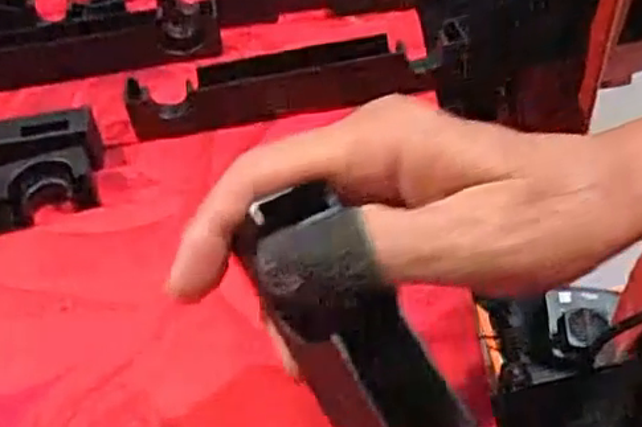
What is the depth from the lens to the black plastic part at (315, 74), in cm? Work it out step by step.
Edges: (126, 111), (460, 55)
Real size parallel to the image plane ≈ 19.9 cm
Apparent size = √((460 - 126)² + (111 - 55)²) = 339 px
Focal length ≈ 770 px
Depth = focal length × real size / apparent size = 770 × 19.9 / 339 = 45.2 cm
